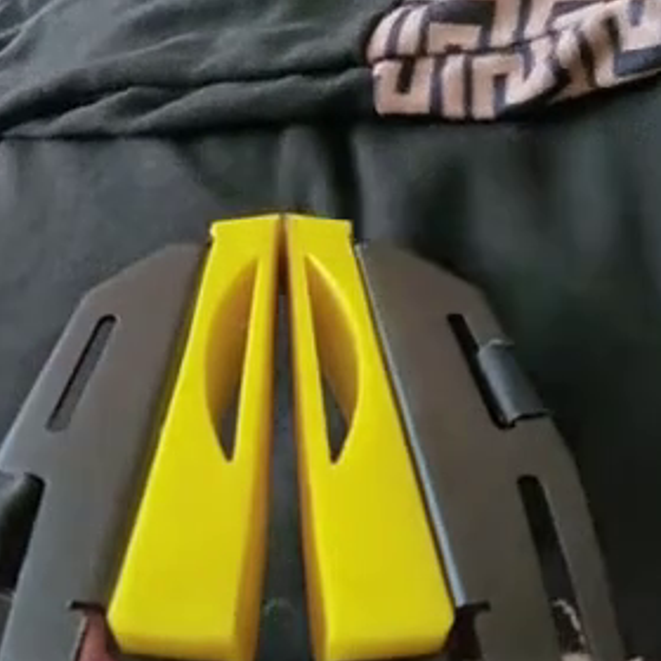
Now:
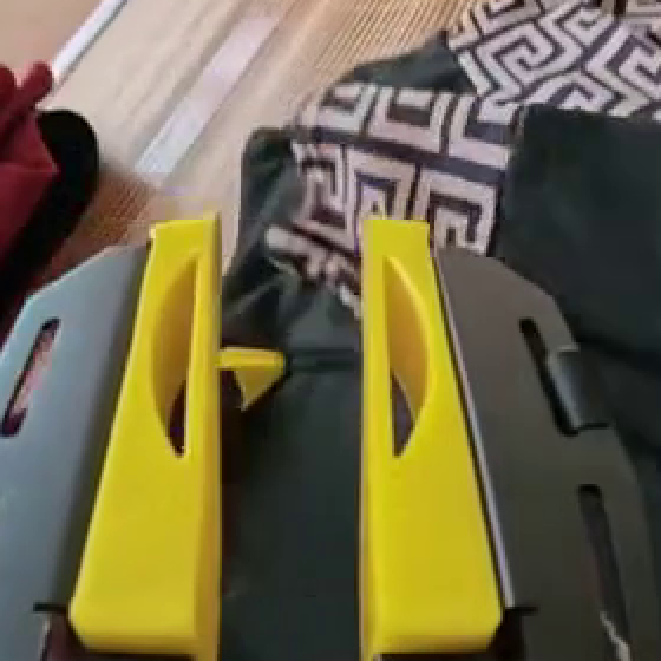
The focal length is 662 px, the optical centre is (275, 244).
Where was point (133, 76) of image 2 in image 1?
out of view
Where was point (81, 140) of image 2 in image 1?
out of view
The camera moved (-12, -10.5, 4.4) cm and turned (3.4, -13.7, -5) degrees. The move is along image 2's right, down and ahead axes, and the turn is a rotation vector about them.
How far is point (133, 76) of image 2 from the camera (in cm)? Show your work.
Same point in image 1: out of view, so can't triangulate
Depth ~ 82.9 cm
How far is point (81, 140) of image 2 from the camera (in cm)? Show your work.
Same point in image 1: out of view, so can't triangulate
Depth ~ 66.4 cm
